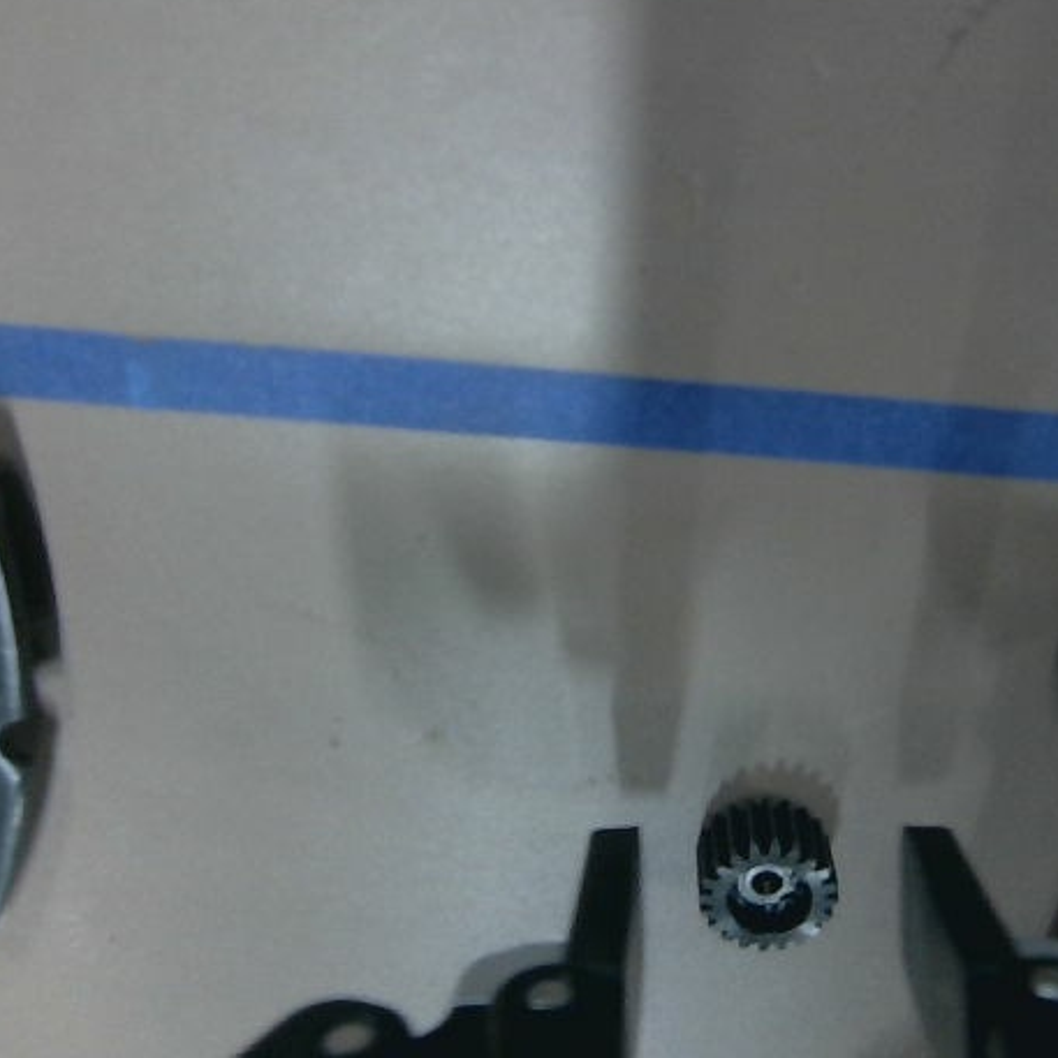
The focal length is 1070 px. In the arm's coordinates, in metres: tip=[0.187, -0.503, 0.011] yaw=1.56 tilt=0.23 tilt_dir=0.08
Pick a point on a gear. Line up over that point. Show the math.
Gear: pixel (772, 887)
Spot straight below the gripper: (767, 869)
Offset right in the picture ≈ 0.000 m
Offset up in the picture ≈ -0.005 m
Picture right, in the arm's axes = (cos(yaw), sin(yaw)) = (cos(1.56), sin(1.56)) = (0.011, 1.000)
Picture up, in the arm's axes = (-sin(yaw), cos(yaw)) = (-1.000, 0.011)
Move = offset right · picture right + offset up · picture up = 0.000 · (0.011, 1.000) + (-0.005) · (-1.000, 0.011) = (0.005, 0.000) m
Target = tip + move = (0.187, -0.503) + (0.005, 0.000) = (0.192, -0.503) m
Distance to move = √(0.005² + 0.000²) = 0.005 m
Already lined up (within 0.02 m)? 0.005 < 0.02, so yes
